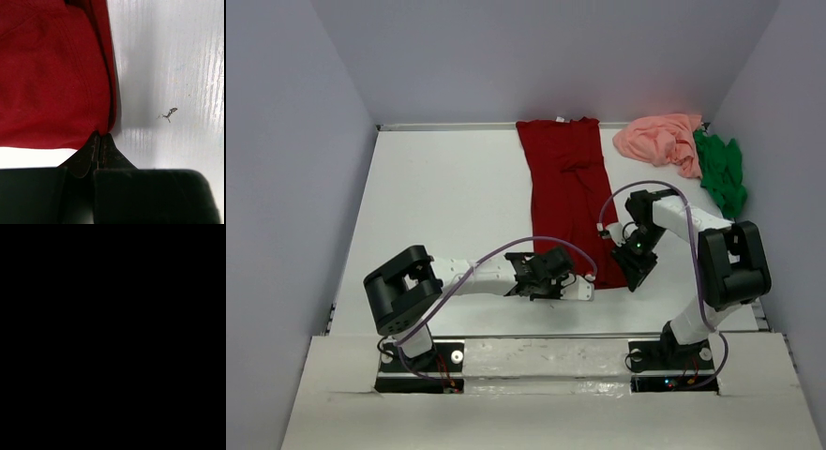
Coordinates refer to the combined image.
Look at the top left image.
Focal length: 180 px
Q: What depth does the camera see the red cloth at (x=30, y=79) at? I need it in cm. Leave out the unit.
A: 14.8
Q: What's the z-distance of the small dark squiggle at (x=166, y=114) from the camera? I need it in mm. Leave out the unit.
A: 137
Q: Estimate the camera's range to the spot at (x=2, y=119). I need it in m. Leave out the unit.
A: 0.171
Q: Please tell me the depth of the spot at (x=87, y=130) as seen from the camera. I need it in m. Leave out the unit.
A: 0.157
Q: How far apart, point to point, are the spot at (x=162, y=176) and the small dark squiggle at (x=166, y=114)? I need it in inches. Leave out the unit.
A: 4.3
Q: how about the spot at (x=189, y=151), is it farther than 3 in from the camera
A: Yes.
